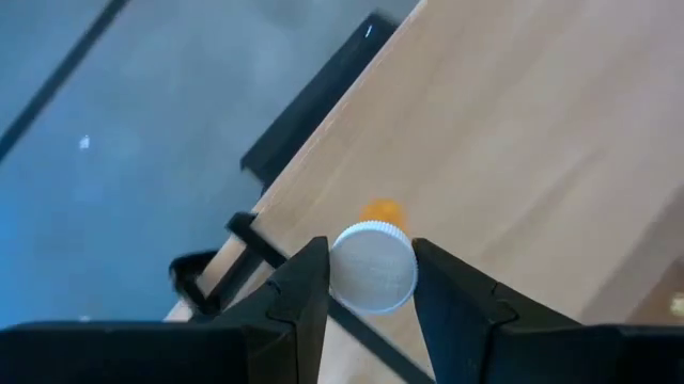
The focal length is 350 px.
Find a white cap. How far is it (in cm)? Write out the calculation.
Position in the image: (374, 266)
Opposite edges: (374, 221), (374, 313)
Span in the image = 313 - 221 = 92 px
Real span ≈ 2.6 cm
Distance = focal length × real span / span in the image = 350 × 2.6 / 92 = 9.9 cm
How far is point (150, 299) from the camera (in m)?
1.254
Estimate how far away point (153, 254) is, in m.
1.270
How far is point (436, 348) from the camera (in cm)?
8.5
